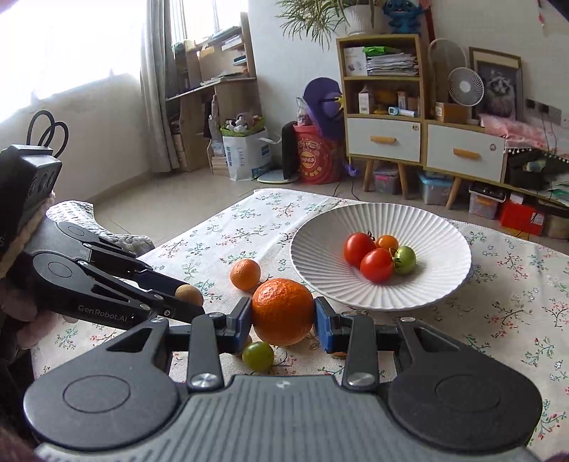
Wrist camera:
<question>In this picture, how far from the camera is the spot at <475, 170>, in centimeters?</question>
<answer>86.8 cm from the camera.</answer>
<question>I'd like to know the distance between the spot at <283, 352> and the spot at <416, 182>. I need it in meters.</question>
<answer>Approximately 1.214 m.</answer>
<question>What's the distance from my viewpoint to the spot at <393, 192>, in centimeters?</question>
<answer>About 123.1 cm.</answer>
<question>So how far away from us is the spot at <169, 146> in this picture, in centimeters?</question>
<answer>Depth: 204.7 cm.</answer>
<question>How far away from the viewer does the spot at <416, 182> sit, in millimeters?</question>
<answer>Looks like 1167 mm.</answer>
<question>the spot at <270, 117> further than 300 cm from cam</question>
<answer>no</answer>
